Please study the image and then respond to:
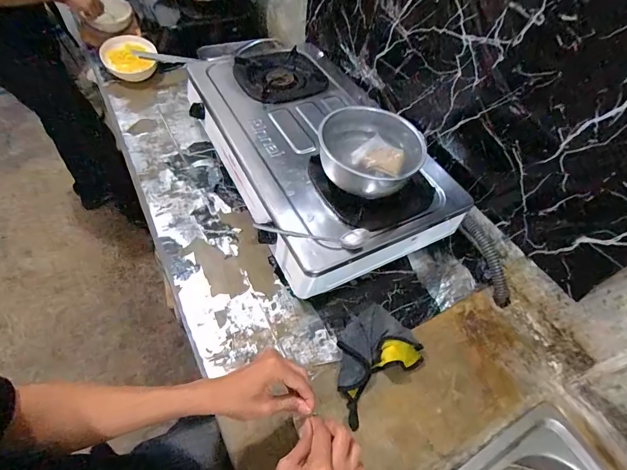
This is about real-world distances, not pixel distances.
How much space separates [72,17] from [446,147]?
3.894 ft

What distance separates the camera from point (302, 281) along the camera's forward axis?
0.596 m

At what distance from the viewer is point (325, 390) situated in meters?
0.578

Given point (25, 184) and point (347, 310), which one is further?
point (25, 184)

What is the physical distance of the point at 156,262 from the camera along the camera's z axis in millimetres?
1490

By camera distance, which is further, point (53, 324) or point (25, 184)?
point (25, 184)

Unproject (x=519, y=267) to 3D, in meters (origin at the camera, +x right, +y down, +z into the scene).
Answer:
(0.396, 0.063, 0.678)

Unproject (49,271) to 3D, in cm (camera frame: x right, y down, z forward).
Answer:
(-112.0, 15.6, 149.4)

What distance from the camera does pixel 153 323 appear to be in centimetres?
137.0

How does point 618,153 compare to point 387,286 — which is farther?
point 387,286

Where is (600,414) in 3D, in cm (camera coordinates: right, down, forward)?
(45.9, 28.7, 56.4)

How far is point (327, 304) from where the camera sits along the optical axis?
0.675 m

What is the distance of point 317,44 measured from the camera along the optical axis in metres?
0.964

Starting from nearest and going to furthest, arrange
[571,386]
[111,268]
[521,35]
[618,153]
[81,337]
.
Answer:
[618,153] < [521,35] < [571,386] < [81,337] < [111,268]

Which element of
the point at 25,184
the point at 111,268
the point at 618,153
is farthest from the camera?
the point at 25,184

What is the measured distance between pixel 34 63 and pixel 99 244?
0.724 meters

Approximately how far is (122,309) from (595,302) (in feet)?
4.776

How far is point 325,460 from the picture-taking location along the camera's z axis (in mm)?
368

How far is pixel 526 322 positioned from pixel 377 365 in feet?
1.020

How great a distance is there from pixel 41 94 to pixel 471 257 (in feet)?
5.453

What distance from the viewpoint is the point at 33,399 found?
369 mm

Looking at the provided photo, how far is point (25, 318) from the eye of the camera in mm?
1371

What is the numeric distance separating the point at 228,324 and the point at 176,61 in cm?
79.1
